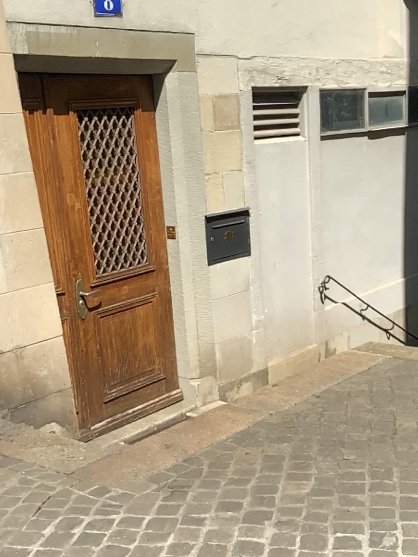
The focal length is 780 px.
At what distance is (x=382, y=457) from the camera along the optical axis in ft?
10.5

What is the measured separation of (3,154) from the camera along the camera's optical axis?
410 centimetres

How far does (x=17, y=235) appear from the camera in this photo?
4.16m

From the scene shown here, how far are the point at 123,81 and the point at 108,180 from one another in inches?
24.9

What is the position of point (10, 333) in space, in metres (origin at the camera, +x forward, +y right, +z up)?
(4.10, -1.05, -0.29)

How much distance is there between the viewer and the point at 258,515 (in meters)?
2.73

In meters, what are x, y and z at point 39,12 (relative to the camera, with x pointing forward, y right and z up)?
(4.31, -0.92, 1.44)

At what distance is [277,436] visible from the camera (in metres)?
3.56

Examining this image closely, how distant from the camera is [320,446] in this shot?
3.37m

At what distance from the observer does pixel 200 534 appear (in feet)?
8.60

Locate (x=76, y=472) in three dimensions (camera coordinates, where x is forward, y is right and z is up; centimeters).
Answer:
(325, -56, -81)

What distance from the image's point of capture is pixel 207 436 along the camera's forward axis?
380cm

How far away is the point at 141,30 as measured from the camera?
4.81 meters
